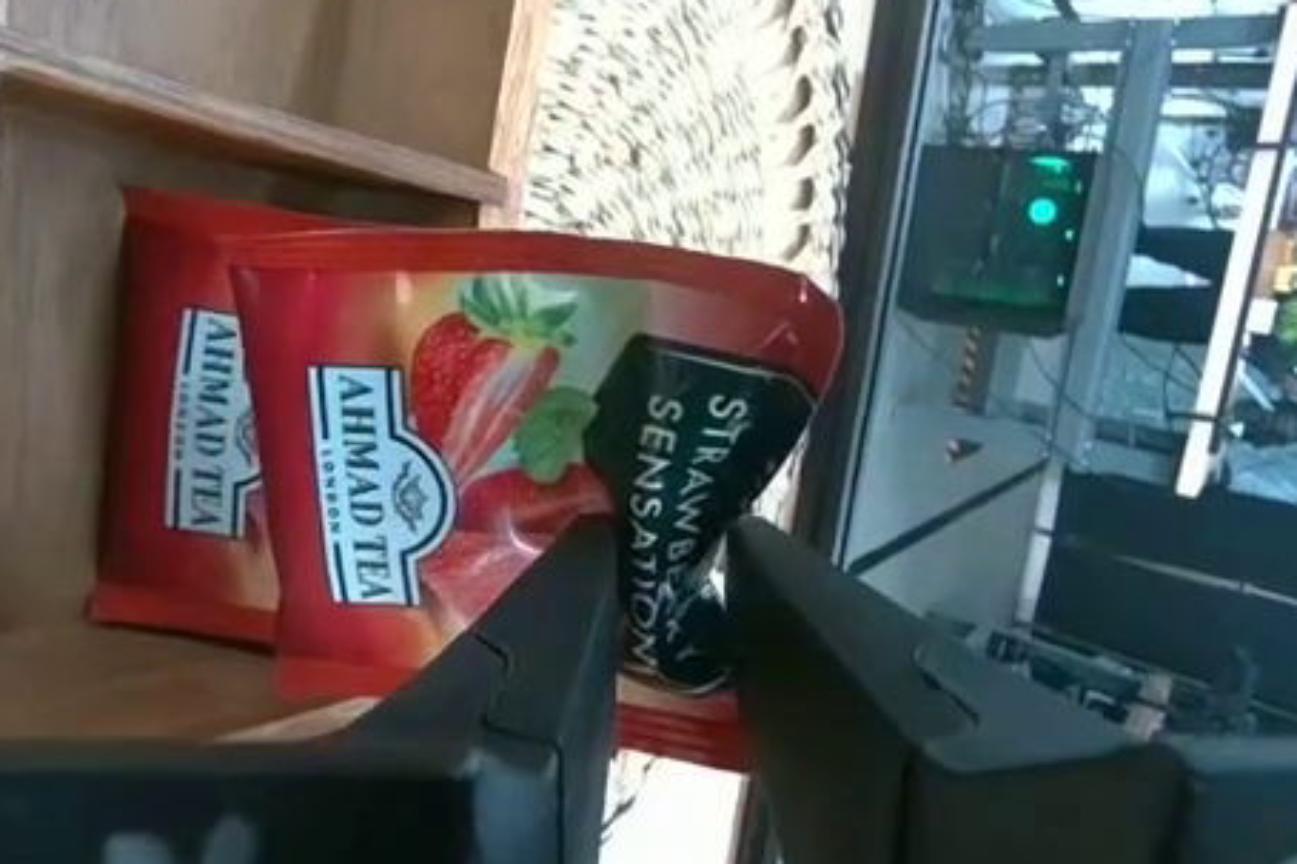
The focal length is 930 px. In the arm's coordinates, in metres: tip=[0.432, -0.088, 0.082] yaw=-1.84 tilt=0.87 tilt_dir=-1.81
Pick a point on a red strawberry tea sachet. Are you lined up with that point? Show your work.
Red strawberry tea sachet: pixel (520, 412)
Spot straight below the gripper: (278, 393)
Offset right in the picture ≈ -0.012 m (measured parallel to the ground, though from here the point appears right of the landing spot)
Offset up in the picture ≈ 0.017 m (measured parallel to the ground, though from here the point appears below the landing spot)
Picture right, in the arm's axes = (cos(yaw), sin(yaw)) = (cos(-1.84), sin(-1.84)) = (-0.266, -0.964)
Picture up, in the arm's axes = (-sin(yaw), cos(yaw)) = (0.964, -0.266)
Move = offset right × picture right + offset up × picture up = -0.012 × (-0.266, -0.964) + 0.017 × (0.964, -0.266) = (0.020, 0.007) m
New position = tip + move = (0.432, -0.088) + (0.020, 0.007) = (0.452, -0.081) m
Length of the move = √(0.020² + 0.007²) = 0.021 m
Lined up (within 0.02 m)? 0.021 ≥ 0.02, so no
